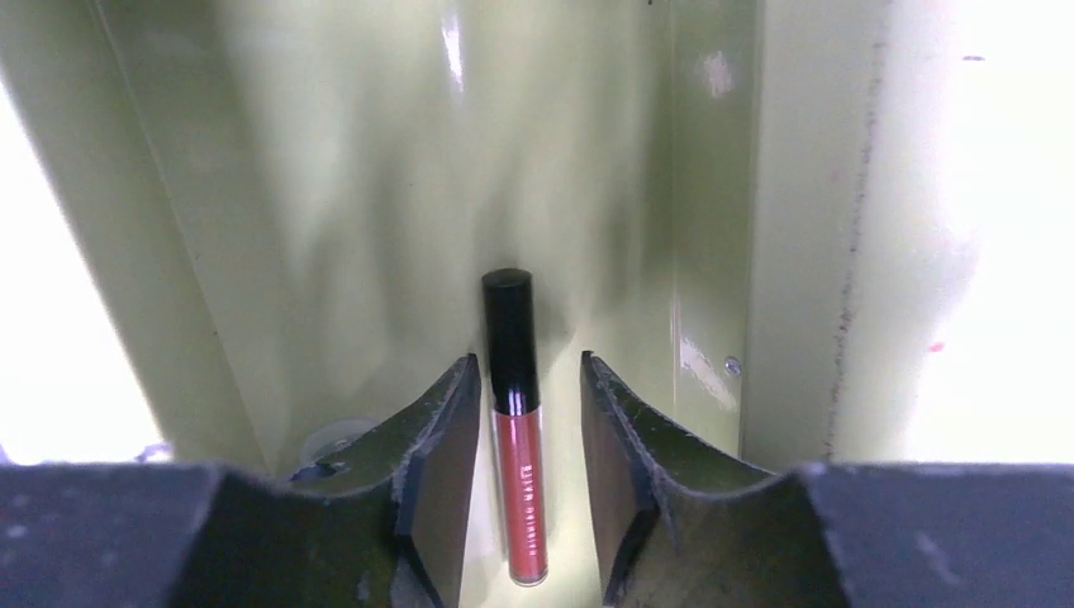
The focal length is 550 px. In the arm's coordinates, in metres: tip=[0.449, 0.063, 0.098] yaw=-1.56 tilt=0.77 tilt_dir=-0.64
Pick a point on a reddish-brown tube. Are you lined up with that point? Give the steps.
Reddish-brown tube: at (504, 284)
Spot straight below the gripper: (528, 367)
Gap right in the picture ≈ -0.008 m
Gap up in the picture ≈ 0.025 m
Picture right, in the arm's axes = (cos(yaw), sin(yaw)) = (cos(-1.56), sin(-1.56)) = (0.011, -1.000)
Picture up, in the arm's axes = (-sin(yaw), cos(yaw)) = (1.000, 0.011)
Move = gap right × picture right + gap up × picture up = -0.008 × (0.011, -1.000) + 0.025 × (1.000, 0.011) = (0.025, 0.008) m
New position = tip + move = (0.449, 0.063) + (0.025, 0.008) = (0.474, 0.071) m
Length of the move = √(0.025² + 0.008²) = 0.026 m
Lined up (within 0.02 m)? 0.026 ≥ 0.02, so no
